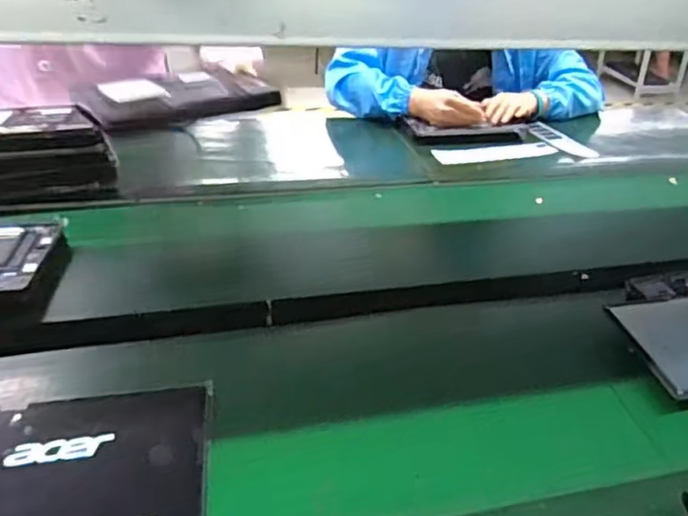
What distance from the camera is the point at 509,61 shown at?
4.921 ft

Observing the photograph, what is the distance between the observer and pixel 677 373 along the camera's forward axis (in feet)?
2.742

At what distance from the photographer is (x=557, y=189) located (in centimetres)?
122.7

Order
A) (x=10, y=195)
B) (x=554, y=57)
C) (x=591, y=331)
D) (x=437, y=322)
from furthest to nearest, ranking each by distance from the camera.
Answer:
(x=554, y=57) → (x=10, y=195) → (x=437, y=322) → (x=591, y=331)

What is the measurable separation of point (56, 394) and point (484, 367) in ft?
1.648

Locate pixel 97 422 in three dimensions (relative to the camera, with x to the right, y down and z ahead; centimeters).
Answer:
(-23.5, 15.9, 63.1)

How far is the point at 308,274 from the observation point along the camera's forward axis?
1.303 m

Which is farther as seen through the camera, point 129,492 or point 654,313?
point 654,313

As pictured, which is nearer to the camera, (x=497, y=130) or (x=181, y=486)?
(x=181, y=486)

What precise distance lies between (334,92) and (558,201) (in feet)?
1.836

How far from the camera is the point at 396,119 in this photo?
1358 millimetres

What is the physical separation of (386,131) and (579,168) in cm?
42.7

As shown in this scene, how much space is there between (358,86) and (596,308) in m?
0.830

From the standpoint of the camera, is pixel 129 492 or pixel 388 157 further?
pixel 388 157

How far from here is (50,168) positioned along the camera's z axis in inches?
39.97

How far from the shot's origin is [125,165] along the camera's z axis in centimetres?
143.7

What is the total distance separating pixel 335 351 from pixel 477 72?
96.8cm

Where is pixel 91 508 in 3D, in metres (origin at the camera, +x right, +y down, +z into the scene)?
(-0.213, 0.214, 0.560)

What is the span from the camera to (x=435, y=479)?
23.53 inches

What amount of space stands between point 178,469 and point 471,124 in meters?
0.952

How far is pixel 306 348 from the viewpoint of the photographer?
2.688 feet

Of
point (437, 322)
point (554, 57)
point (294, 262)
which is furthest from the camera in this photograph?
point (554, 57)

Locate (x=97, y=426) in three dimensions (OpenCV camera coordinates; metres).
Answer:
(-0.234, 0.162, 0.627)
